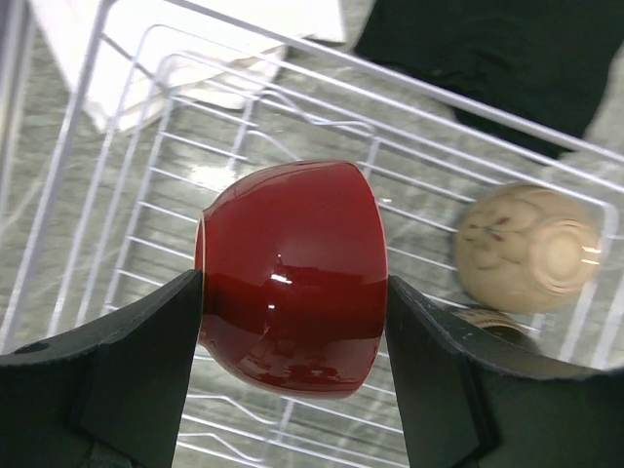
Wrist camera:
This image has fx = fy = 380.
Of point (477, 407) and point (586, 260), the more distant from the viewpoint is point (586, 260).
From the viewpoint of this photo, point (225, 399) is 34.7 centimeters away.
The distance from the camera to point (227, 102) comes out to 32.3 centimeters.
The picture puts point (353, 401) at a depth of 35.5 centimeters.
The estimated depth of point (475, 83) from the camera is 31.3 centimeters.
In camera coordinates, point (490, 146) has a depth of 34.6 centimeters.
